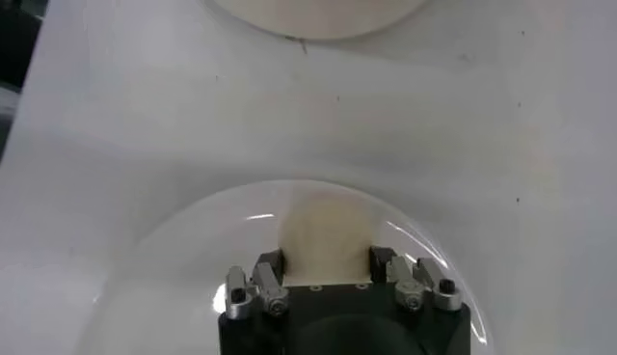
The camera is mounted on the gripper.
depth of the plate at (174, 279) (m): 0.246
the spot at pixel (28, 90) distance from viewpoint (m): 0.262
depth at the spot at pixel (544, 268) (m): 0.287
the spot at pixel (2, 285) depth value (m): 0.241
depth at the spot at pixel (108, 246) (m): 0.252
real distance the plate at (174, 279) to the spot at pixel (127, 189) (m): 0.084
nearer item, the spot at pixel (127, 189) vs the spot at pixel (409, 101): spot at pixel (127, 189)
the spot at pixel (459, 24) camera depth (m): 0.317
